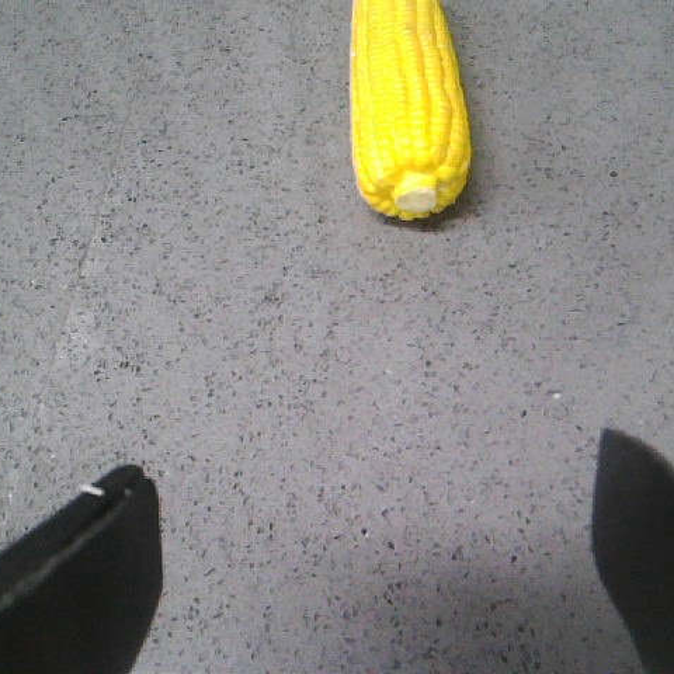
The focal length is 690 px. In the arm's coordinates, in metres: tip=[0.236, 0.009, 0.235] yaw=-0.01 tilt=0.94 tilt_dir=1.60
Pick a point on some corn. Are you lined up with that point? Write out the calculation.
Corn: at (407, 104)
Going straight down, the gripper lands at: (405, 639)
Offset right in the picture ≈ 0.010 m
Offset up in the picture ≈ 0.195 m
Picture right, in the arm's axes = (cos(yaw), sin(yaw)) = (cos(-0.01), sin(-0.01)) = (1.000, -0.010)
Picture up, in the arm's axes = (-sin(yaw), cos(yaw)) = (0.010, 1.000)
Move = offset right × picture right + offset up × picture up = 0.010 × (1.000, -0.010) + 0.195 × (0.010, 1.000) = (0.012, 0.195) m
New position = tip + move = (0.236, 0.009) + (0.012, 0.195) = (0.248, 0.204) m
Distance to move = √(0.012² + 0.195²) = 0.195 m
Lined up (within 0.02 m)? 0.195 ≥ 0.02, so no
